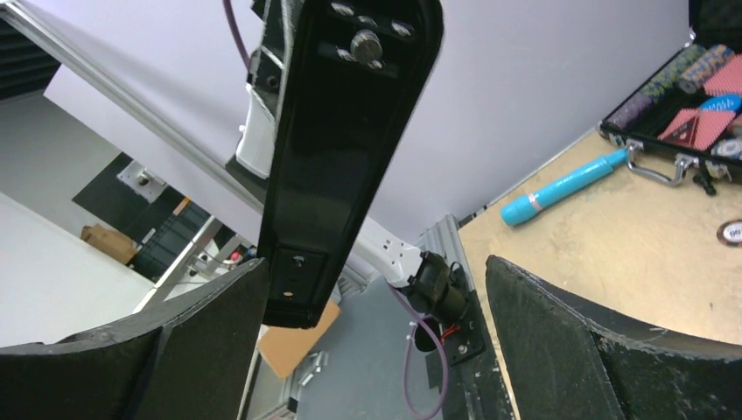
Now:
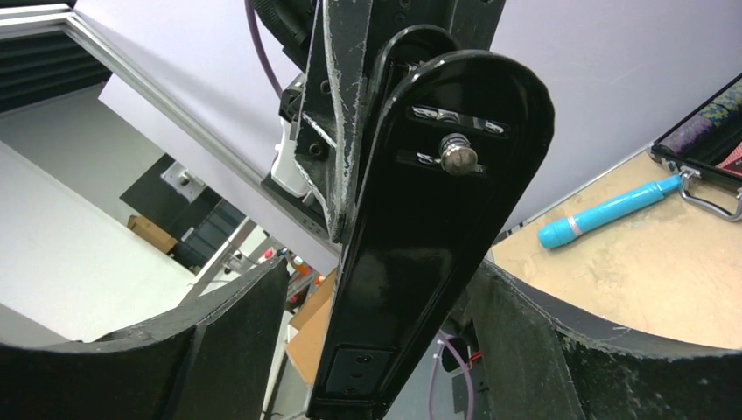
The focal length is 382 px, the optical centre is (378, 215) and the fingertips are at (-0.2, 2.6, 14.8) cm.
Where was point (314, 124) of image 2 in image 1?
[269, 53]
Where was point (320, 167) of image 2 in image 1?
[275, 97]
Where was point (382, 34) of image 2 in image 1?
out of view
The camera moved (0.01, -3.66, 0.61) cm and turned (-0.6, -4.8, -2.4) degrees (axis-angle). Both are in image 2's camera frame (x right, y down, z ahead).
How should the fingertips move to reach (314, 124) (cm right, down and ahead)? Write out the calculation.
Same point in image 1: (269, 53)
Lens distortion: small
Corrected for the turn = (269, 53) rotated by (0.6, 4.8, 2.4) degrees = (309, 48)
Parallax in y = 48 - 124 = -76 px
Pixels from centre = 48 - 215 = -167 px
Depth = (focal length * move down - pixels from centre * move ahead) / parallax = (382 * (-3.66) - (-167) * 0.61) / (-76) = (-1398.12 - (-101.87)) / (-76) = -1296.25 / (-76) = 17.1 cm
Right of the camera = (x - centre x) * depth / focal length = (314 - 378) * 17.1 / 382 = -2.9 cm
Down from the camera = (y - centre y) * depth / focal length = (124 - 215) * 17.1 / 382 = -4.1 cm
From the fingertips = (right, down, depth) - fingertips = (-2.9, -4.1, 17.1) - (-0.2, 2.6, 14.8) = (-2.7, -6.7, 2.3) cm
Between the fingers? no
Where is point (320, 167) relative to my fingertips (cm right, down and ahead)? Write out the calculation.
Same point in image 1: (275, 97)
Lens distortion: small
Corrected for the turn = (275, 97) rotated by (0.6, 4.8, 2.4) degrees = (313, 91)
Parallax in y = 91 - 167 = -76 px
Pixels from centre = 91 - 215 = -124 px
Depth = (focal length * move down - pixels from centre * move ahead) / parallax = (382 * (-3.66) - (-124) * 0.61) / (-76) = (-1398.12 - (-75.64)) / (-76) = -1322.48 / (-76) = 17.4 cm
Right of the camera = (x - centre x) * depth / focal length = (320 - 378) * 17.4 / 382 = -2.6 cm
Down from the camera = (y - centre y) * depth / focal length = (167 - 215) * 17.4 / 382 = -2.2 cm
From the fingertips = (right, down, depth) - fingertips = (-2.6, -2.2, 17.4) - (-0.2, 2.6, 14.8) = (-2.4, -4.8, 2.6) cm
Between the fingers? no
